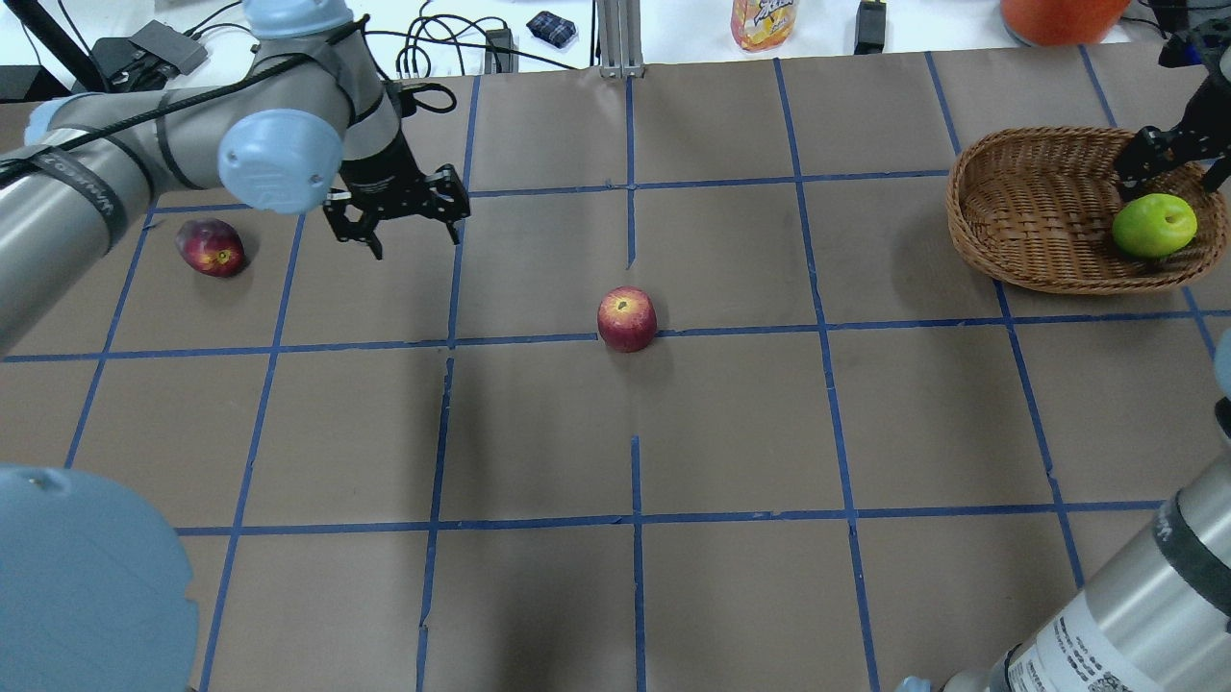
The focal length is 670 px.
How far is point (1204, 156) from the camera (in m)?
0.729
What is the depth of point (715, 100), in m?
1.039
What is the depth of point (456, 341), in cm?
90.0
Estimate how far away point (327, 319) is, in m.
0.917
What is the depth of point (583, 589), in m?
0.758
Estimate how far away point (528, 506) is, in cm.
80.0
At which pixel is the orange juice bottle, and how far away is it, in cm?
(755, 25), 115.5 cm
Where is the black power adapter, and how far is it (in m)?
(870, 26), 1.157 m
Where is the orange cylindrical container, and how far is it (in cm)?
(1047, 23), 110.2 cm
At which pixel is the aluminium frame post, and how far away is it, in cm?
(618, 20), 96.9 cm
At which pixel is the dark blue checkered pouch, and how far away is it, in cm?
(554, 30), 120.9 cm
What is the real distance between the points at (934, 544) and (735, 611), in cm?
23.8
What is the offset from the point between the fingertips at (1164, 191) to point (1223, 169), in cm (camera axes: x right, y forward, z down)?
3.5, -4.0, -1.6
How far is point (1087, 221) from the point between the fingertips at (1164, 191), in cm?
10.8
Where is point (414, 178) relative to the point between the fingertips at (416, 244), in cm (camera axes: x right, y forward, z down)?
3.0, -10.7, -5.2
